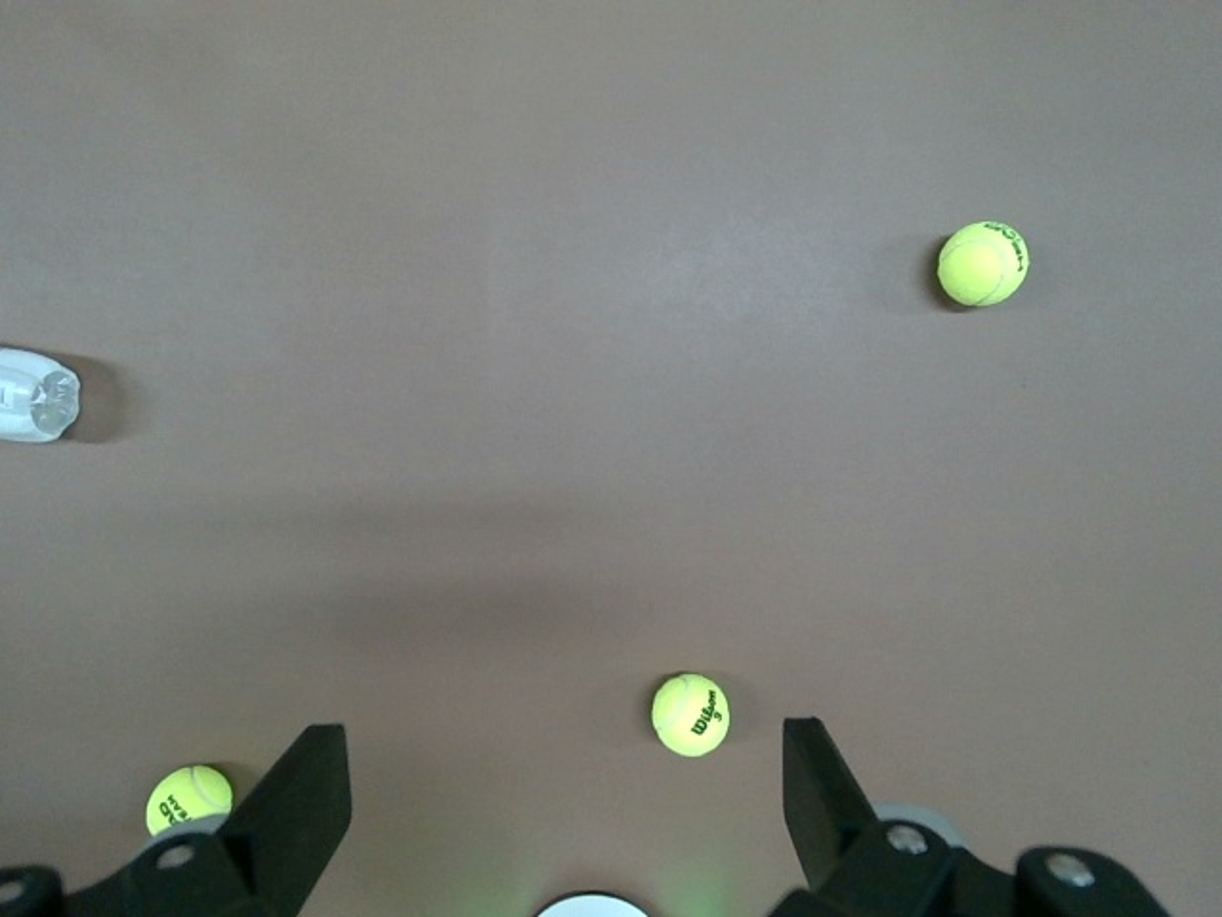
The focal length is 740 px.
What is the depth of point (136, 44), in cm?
61.6
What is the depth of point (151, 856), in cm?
10.2
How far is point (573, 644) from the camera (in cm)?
68.2
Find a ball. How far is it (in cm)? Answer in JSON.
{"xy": [982, 262], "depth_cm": 57.8}
